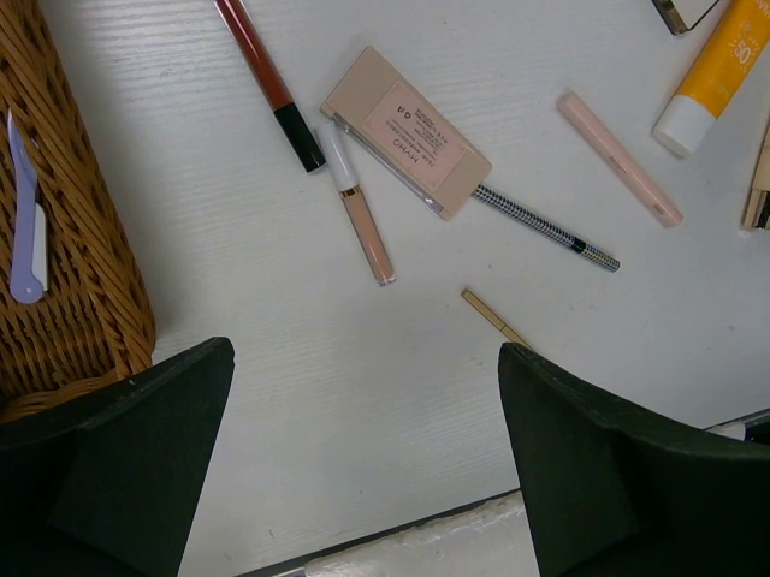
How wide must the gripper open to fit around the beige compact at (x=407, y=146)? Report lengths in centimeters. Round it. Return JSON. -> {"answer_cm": 4}
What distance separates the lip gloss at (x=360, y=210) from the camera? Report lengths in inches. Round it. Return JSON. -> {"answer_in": 11}
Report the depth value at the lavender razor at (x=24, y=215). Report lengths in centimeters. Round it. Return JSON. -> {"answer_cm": 23}
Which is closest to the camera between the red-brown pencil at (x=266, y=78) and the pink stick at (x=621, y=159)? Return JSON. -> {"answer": "red-brown pencil"}
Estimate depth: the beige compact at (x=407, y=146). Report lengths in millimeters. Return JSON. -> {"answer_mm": 279}
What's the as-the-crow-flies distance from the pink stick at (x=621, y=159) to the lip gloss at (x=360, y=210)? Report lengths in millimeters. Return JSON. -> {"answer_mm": 183}
